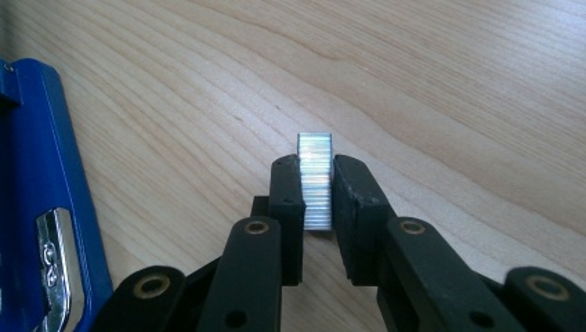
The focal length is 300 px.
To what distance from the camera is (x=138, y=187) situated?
0.125 metres

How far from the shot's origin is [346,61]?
134 millimetres

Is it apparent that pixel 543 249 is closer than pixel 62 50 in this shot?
Yes

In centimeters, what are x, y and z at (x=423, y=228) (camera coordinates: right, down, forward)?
(3.0, 1.5, 6.9)

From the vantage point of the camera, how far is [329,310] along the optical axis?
0.332 ft

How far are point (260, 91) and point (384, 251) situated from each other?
0.295 feet

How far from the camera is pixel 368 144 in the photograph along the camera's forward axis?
0.394 ft

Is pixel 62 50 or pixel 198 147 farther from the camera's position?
pixel 62 50

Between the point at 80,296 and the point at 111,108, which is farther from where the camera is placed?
the point at 111,108

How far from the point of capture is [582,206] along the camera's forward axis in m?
0.104

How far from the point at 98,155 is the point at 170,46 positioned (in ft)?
0.205

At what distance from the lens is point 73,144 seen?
0.431 ft

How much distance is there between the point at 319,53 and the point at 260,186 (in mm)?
67

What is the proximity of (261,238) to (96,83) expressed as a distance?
0.435 feet

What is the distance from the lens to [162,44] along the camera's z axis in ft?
0.491

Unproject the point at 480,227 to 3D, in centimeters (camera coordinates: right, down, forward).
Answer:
(6.6, 2.2, 10.5)

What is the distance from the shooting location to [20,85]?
0.135 metres

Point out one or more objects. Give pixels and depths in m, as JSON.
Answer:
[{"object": "staple strip", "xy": [315, 181], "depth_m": 0.095}]
